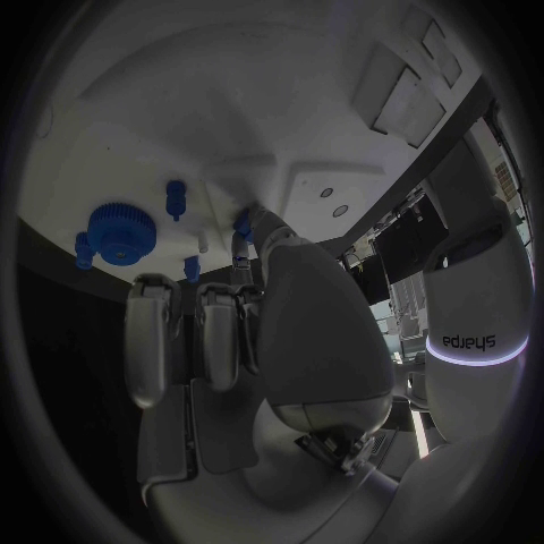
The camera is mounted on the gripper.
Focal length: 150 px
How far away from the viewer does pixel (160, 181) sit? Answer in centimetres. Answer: roughly 7.7 cm
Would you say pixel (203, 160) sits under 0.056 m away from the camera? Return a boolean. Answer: false
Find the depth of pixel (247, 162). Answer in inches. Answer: roughly 3.5 in
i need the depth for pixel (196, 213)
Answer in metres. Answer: roughly 0.115 m
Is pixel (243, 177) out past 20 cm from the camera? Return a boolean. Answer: false
